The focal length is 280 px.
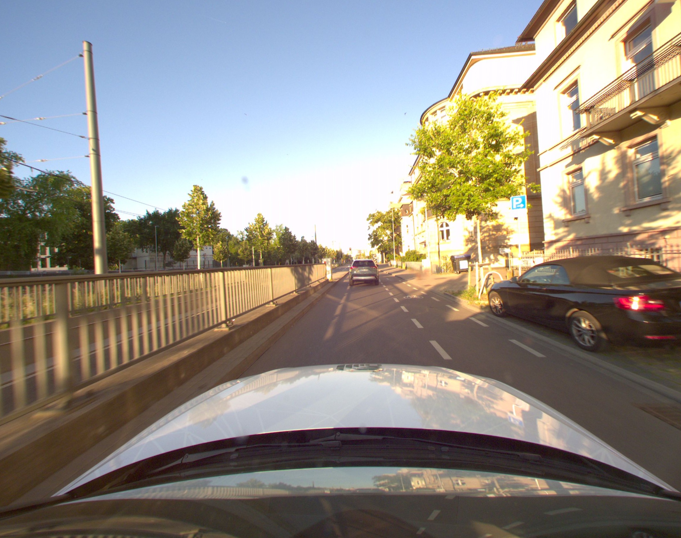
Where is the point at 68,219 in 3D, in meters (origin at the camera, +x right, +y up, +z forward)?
(-42.70, 7.86, 45.92)

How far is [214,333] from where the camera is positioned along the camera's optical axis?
4.57 meters

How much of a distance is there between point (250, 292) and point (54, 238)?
5785 cm

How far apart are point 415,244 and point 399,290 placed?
3626cm

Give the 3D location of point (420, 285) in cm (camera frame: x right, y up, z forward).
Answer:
(466, -95, 1603)

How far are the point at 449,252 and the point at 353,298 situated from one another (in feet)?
57.1

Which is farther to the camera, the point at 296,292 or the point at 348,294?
the point at 348,294

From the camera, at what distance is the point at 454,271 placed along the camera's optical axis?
70.3ft

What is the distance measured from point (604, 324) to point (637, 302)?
2.01 feet

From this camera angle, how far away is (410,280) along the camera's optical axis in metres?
20.5

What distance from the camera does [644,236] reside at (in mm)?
8545

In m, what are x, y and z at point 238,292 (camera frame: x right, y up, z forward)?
(-1.90, -0.43, 5.35)

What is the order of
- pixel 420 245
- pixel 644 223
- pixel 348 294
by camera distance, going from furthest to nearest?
pixel 420 245 > pixel 348 294 > pixel 644 223

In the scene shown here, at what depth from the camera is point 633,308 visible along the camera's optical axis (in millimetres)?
3477

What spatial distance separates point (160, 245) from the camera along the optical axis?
6382 cm

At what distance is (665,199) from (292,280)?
1177 centimetres

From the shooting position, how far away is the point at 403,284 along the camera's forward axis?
715 inches

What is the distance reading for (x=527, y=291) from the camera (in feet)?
18.4

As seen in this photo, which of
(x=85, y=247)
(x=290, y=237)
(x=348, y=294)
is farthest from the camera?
(x=85, y=247)

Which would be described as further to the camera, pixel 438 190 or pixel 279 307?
pixel 438 190

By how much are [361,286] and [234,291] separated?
12832 millimetres

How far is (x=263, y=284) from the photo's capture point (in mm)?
6668

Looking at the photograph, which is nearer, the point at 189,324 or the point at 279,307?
the point at 189,324
